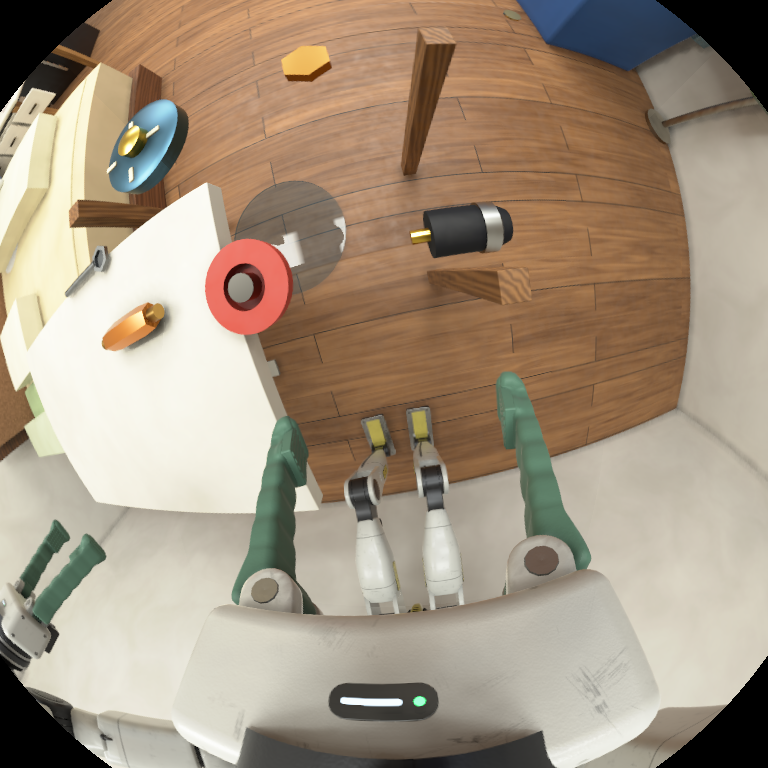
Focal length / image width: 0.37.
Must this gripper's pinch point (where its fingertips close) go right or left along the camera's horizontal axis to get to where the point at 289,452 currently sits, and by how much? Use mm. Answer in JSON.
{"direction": "left", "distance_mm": 58}

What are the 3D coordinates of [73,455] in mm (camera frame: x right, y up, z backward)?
(-961, -221, -473)

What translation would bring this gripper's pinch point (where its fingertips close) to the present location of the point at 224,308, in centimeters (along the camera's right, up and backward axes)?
(-21.0, 11.6, -13.6)

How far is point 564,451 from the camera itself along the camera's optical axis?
1.352m

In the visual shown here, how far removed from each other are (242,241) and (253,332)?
0.377 feet

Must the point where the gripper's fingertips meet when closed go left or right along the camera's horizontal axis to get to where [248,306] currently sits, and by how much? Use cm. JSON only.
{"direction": "left", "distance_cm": 18.4}

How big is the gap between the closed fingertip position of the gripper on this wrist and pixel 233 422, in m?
0.329

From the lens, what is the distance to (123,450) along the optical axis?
1.437ft

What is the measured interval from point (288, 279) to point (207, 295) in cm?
11.7

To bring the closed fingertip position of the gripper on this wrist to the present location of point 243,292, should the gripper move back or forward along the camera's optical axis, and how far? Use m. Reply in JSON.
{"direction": "forward", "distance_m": 0.121}

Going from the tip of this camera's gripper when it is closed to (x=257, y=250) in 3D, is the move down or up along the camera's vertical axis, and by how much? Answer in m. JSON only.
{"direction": "up", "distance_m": 0.178}

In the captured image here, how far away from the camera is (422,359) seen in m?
1.166

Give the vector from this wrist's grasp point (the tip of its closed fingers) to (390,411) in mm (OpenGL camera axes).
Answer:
(21, -102, -1085)

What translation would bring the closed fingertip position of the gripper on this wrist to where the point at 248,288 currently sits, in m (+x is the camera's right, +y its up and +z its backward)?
(-0.168, 0.133, -0.120)

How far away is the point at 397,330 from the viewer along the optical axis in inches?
44.15

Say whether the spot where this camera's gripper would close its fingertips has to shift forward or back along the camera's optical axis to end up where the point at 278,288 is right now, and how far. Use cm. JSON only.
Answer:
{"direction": "forward", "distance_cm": 12.8}

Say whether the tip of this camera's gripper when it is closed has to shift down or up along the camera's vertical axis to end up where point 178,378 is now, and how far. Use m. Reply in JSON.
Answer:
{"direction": "up", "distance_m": 0.030}

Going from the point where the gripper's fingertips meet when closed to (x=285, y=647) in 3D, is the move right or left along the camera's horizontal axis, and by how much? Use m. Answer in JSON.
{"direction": "left", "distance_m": 0.029}

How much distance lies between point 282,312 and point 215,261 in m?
0.115

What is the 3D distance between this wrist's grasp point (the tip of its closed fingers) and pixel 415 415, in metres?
1.074
